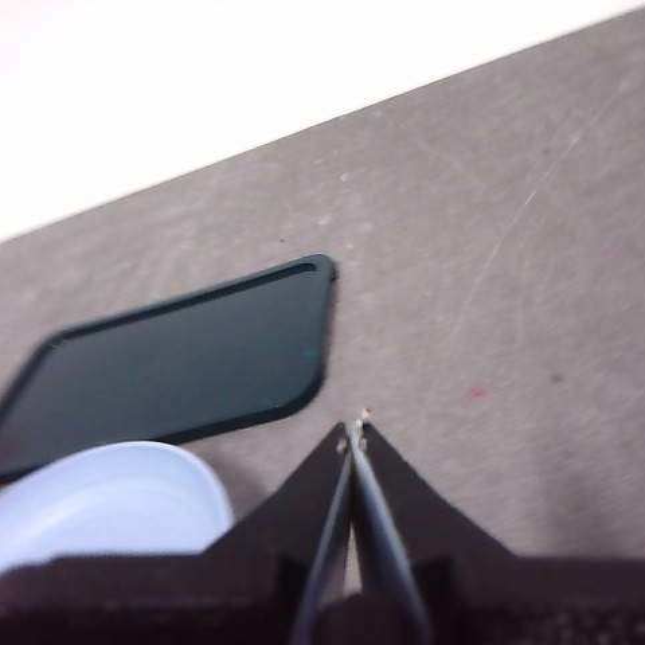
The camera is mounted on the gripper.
Where do I need to move, side to side and up and down, to be pointing at the plate near (74, 518)? [millimetres]
Answer:
152 millimetres left, 149 millimetres down.
Along the gripper's forward direction, how far do the fingertips have left to the plate near (74, 518)? [millimetres]
Answer:
157 millimetres.
